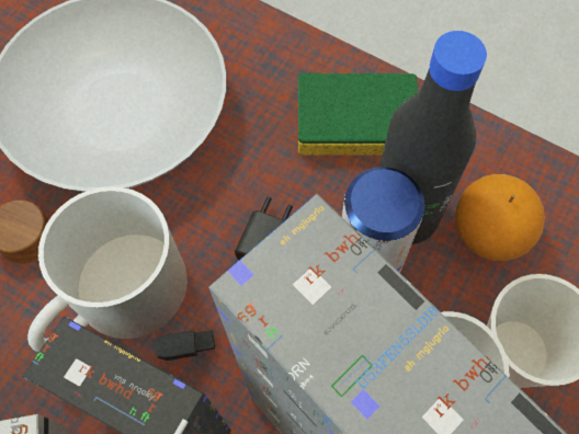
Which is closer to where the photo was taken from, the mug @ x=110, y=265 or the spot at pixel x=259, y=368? the spot at pixel x=259, y=368
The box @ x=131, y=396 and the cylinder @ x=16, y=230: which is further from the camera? the cylinder
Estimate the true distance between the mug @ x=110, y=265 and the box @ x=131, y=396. about 0.221 m
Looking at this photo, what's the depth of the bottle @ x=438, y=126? about 0.439 m
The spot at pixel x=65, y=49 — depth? about 0.651 m
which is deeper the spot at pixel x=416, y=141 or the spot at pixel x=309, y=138 the spot at pixel x=309, y=138
